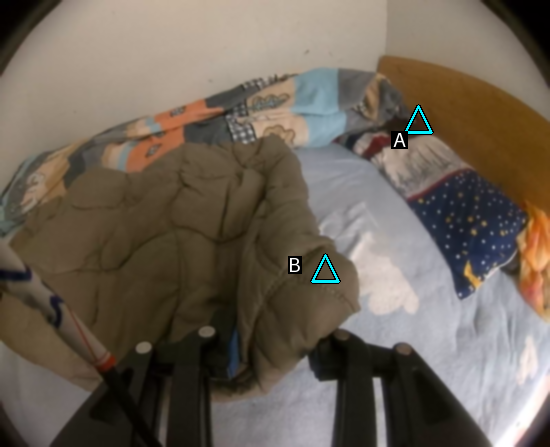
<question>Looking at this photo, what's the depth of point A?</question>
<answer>54.7 cm</answer>
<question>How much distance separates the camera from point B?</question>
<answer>8.6 cm</answer>
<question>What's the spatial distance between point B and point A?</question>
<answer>82.2 cm</answer>
